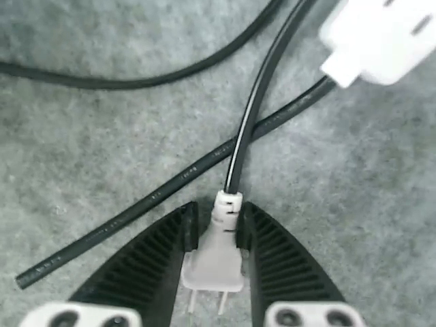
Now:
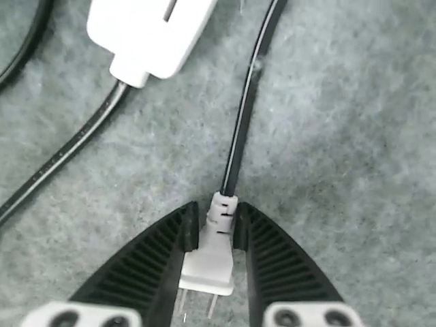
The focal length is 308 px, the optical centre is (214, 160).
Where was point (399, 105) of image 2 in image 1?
out of view
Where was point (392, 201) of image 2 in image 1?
out of view
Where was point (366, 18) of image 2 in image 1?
out of view
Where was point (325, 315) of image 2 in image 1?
on the gripper
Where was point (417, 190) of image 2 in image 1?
out of view
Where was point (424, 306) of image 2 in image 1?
out of view
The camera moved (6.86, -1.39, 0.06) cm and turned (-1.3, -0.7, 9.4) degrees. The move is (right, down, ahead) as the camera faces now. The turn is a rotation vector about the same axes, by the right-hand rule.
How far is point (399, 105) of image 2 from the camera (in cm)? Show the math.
Same point in image 1: out of view, so can't triangulate
Estimated depth ~ 12.7 cm
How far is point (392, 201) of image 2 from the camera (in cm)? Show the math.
Same point in image 1: out of view, so can't triangulate
Estimated depth ~ 13.9 cm
